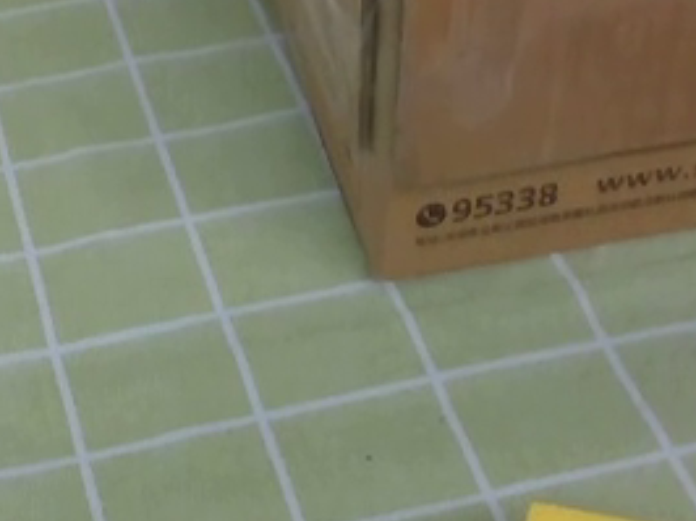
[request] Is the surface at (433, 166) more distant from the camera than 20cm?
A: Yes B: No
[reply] A
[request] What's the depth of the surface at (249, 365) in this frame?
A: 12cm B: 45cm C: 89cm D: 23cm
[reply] B
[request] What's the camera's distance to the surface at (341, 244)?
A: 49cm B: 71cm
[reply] A
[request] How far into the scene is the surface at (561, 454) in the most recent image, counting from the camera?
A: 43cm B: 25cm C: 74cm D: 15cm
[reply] A
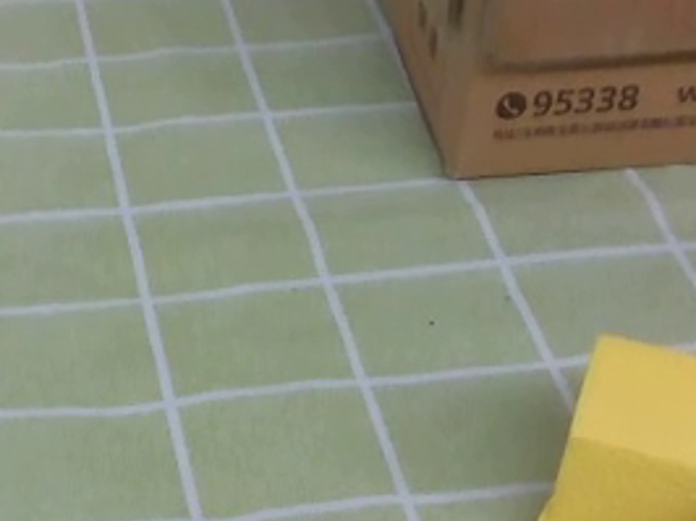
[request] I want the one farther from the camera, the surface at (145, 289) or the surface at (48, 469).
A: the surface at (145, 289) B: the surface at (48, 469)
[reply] A
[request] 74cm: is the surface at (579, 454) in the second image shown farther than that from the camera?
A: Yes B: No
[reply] B
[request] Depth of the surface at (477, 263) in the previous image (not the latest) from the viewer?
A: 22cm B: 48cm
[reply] B
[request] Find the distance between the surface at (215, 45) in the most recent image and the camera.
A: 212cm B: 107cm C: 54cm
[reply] C
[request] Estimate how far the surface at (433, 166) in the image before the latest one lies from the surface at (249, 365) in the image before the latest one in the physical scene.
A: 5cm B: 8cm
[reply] B
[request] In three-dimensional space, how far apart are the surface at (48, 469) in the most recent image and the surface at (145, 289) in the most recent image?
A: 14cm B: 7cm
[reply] B
